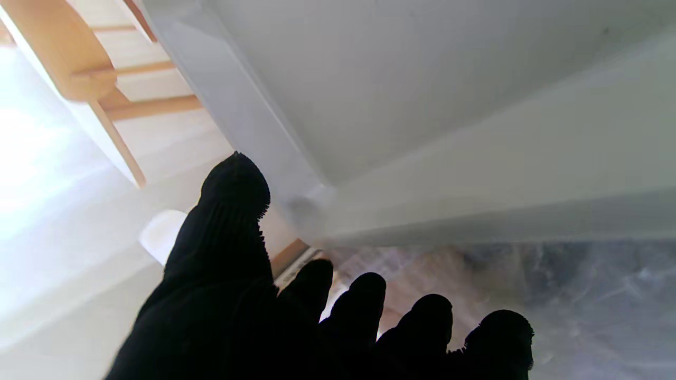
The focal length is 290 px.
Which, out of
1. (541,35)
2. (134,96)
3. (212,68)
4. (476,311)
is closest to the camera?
(541,35)

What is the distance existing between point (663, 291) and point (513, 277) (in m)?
0.05

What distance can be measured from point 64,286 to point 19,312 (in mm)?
27

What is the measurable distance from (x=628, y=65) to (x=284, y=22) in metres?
0.15

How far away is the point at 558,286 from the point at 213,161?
0.989ft

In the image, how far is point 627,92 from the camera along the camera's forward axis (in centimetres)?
6.9

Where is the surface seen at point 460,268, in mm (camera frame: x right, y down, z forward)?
(75, 43, 166)

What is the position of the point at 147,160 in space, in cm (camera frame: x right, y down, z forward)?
(-17.5, -3.2, 27.4)

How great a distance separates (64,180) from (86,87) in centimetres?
9.5

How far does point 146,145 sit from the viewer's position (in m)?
0.28

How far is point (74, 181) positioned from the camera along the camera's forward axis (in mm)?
237

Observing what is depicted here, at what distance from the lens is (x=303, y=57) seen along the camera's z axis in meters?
0.16

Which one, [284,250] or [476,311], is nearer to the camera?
[476,311]

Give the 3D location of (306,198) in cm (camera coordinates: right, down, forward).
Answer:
(-1.8, 0.3, 21.7)

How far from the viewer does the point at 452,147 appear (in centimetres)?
11.8

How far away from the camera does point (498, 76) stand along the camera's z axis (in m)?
0.09

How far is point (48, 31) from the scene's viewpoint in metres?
0.27

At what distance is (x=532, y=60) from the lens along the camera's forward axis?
0.275 ft

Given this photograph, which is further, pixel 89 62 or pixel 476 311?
pixel 89 62

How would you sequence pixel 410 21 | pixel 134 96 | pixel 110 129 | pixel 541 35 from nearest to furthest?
pixel 541 35 < pixel 410 21 < pixel 110 129 < pixel 134 96

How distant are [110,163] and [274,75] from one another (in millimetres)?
179

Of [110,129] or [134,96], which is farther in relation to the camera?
[134,96]

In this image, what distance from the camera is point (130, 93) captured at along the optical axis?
289 millimetres
